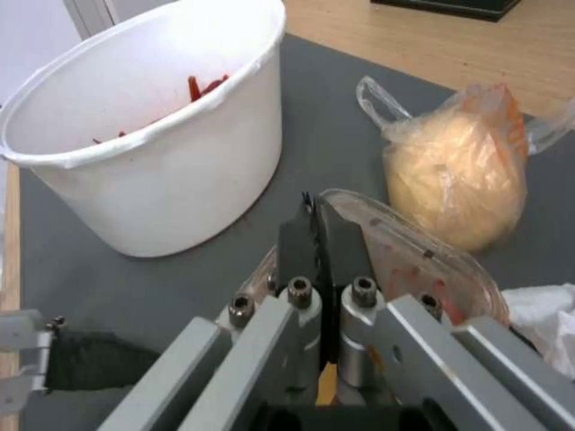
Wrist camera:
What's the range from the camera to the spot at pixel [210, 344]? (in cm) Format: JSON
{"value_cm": 7.1}
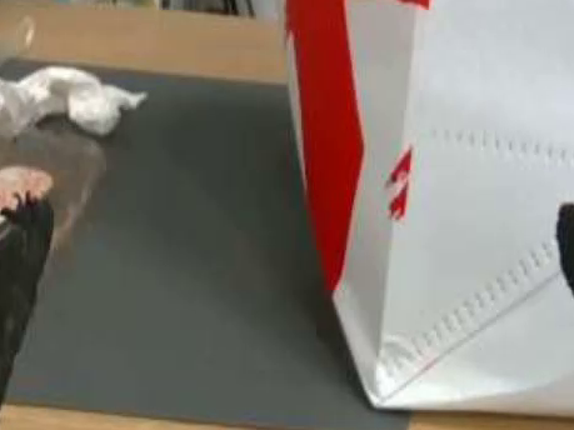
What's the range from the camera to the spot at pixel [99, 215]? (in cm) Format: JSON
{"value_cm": 38.1}
